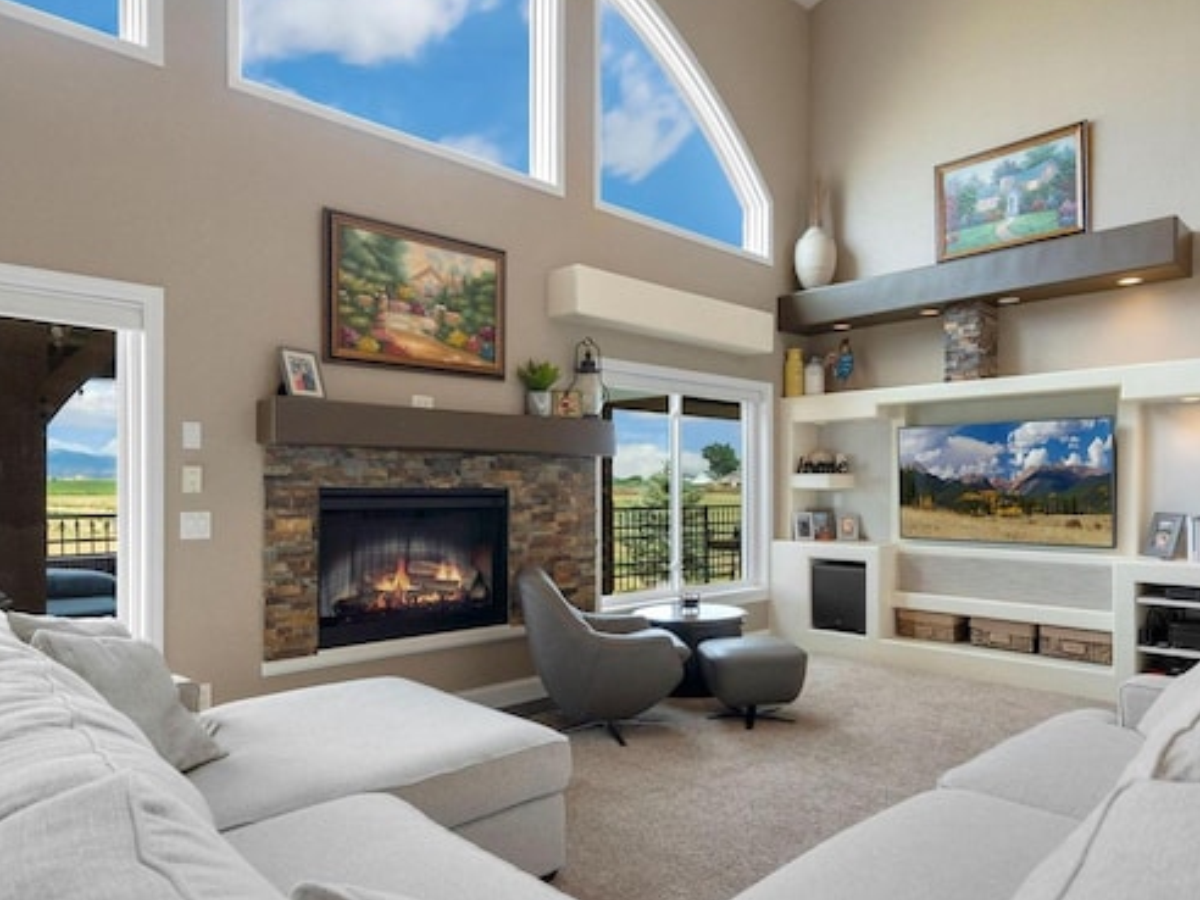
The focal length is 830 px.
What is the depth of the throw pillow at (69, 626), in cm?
234.3
